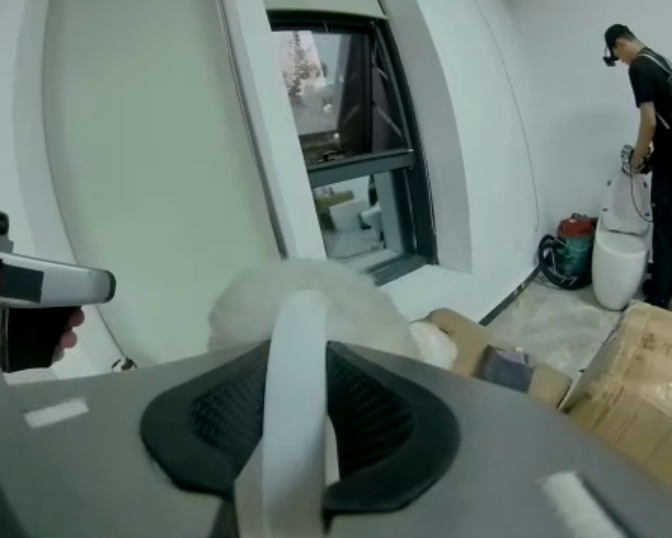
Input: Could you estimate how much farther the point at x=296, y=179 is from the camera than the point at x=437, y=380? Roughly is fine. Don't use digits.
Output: fifty-six centimetres
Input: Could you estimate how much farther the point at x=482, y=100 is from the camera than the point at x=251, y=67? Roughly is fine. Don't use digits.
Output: forty-four centimetres
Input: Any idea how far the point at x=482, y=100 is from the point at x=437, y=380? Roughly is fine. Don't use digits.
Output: one hundred forty-six centimetres
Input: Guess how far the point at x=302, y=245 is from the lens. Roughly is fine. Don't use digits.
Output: seventy centimetres
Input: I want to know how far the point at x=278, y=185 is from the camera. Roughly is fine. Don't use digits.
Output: sixty-three centimetres
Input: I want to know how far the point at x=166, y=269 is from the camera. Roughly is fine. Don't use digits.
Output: seventy centimetres
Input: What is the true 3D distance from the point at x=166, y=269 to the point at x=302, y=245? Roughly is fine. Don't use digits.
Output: fifty-two centimetres
